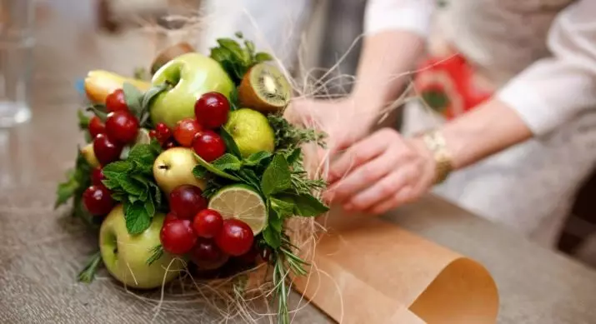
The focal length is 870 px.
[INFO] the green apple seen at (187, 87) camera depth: 780 mm
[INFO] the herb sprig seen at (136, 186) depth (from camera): 752 mm
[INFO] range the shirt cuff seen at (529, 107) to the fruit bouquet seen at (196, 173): 467 mm
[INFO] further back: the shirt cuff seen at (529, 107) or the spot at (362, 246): The shirt cuff seen at (529, 107)
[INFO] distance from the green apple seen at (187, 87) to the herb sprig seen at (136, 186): 100 mm
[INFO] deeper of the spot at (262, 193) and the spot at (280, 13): The spot at (280, 13)
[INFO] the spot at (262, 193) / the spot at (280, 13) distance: 558 mm
